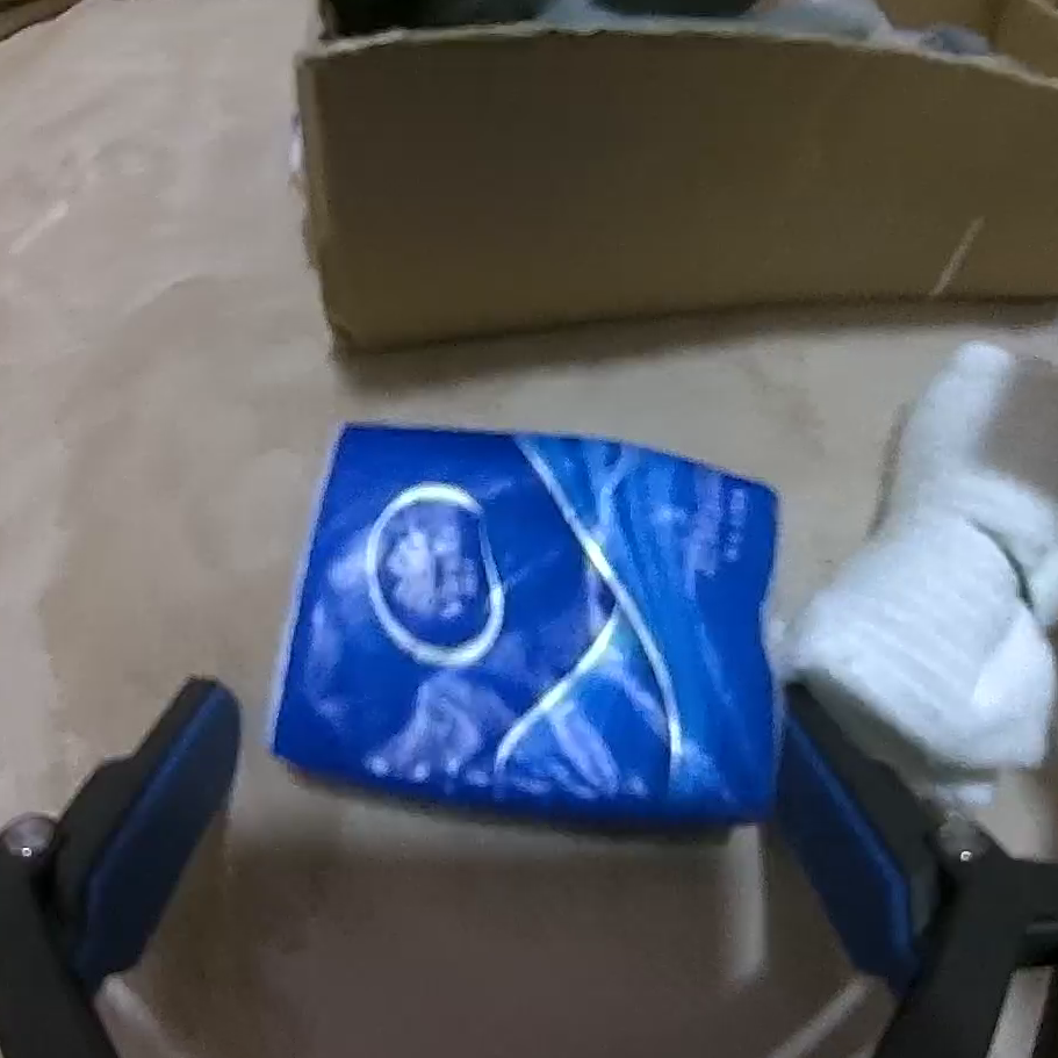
narrower than 10 centimetres, the blue packet? True or false? true
If I'm looking through this camera, how far away is the blue packet? [cm] Round it. ~10 centimetres
